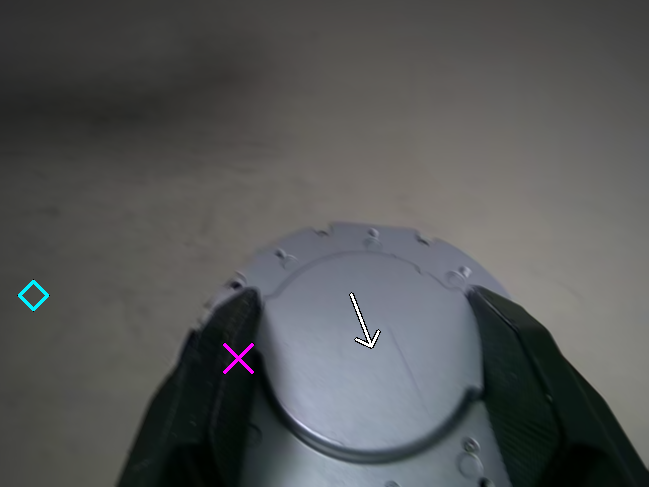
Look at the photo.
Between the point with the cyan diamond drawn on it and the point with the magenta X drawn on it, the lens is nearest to the point with the magenta X drawn on it.
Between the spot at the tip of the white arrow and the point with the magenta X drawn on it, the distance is 30 millimeters.
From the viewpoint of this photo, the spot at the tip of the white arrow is 92 millimeters away.
